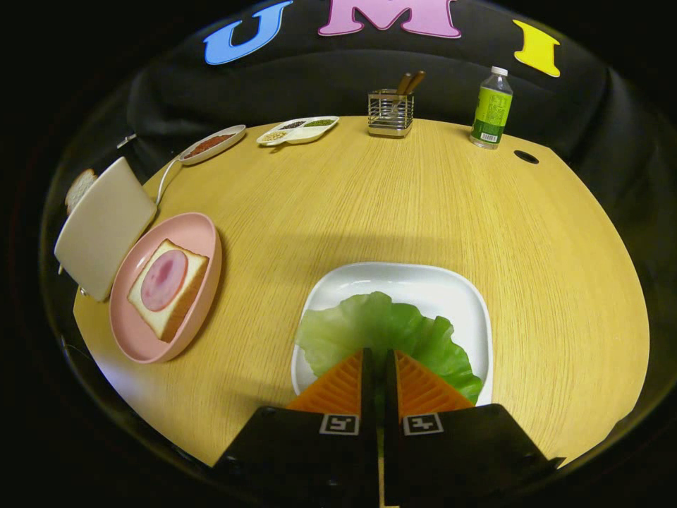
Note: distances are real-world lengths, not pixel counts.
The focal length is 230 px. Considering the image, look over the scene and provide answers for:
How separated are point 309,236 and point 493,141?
15.03 inches

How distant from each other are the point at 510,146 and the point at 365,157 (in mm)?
320

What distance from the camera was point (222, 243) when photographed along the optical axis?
0.270 meters

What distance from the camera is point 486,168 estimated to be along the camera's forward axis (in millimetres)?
287

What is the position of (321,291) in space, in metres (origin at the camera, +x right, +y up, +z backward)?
(-0.015, -0.035, -0.192)

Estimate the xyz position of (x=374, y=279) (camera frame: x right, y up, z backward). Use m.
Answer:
(0.030, -0.025, -0.193)

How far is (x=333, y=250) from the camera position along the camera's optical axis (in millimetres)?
231

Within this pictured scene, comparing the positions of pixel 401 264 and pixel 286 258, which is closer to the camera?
pixel 401 264

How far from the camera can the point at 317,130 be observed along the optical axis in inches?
16.55

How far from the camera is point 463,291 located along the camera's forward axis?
6.57 inches

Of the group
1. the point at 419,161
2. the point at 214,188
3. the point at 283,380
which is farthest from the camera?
the point at 214,188

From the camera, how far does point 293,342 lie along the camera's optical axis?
0.179m

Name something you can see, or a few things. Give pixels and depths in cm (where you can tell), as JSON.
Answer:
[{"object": "oval dish", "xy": [213, 143], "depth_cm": 50.7}, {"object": "pink plate", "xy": [137, 338]}, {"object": "wire utensil holder", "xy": [391, 113]}, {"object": "leafy greens", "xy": [383, 331]}, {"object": "green bottle", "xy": [491, 110], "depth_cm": 25.7}, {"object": "white tray", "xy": [410, 279], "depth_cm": 18.6}]

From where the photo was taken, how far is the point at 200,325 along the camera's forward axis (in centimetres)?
18.2

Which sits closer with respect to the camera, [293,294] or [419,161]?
[293,294]

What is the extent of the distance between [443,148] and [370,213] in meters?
0.231

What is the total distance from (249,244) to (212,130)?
2.447 feet

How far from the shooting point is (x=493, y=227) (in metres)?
0.214
